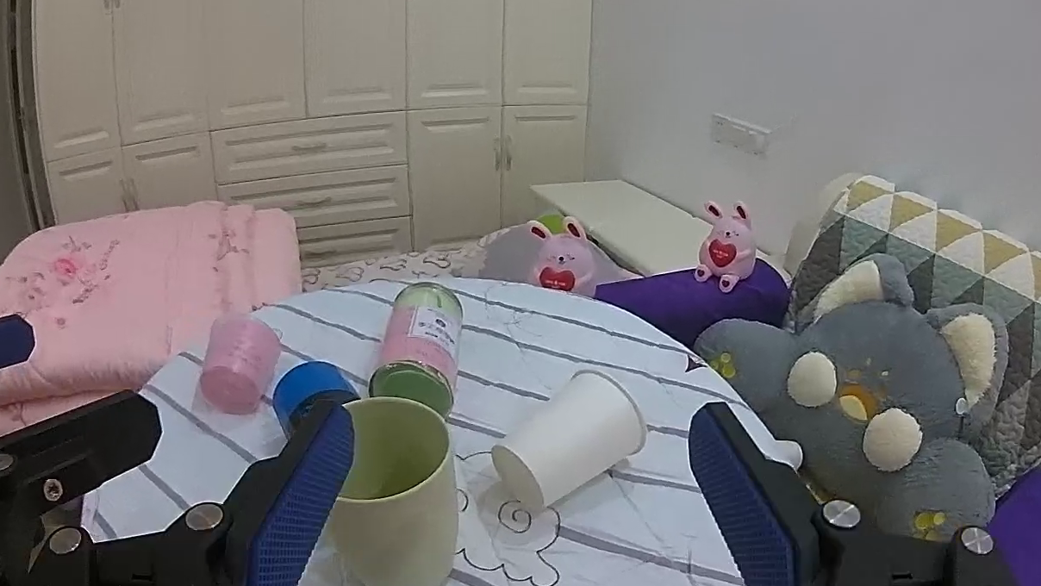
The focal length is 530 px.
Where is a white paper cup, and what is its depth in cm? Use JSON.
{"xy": [593, 426], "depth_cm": 32.8}
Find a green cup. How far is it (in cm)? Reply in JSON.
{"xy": [391, 519], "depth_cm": 21.4}
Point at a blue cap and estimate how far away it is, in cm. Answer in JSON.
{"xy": [310, 379], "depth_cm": 35.2}
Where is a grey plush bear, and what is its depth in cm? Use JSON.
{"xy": [880, 387], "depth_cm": 64.8}
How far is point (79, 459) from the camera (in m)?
0.078
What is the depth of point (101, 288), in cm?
89.6
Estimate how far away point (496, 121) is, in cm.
213.0
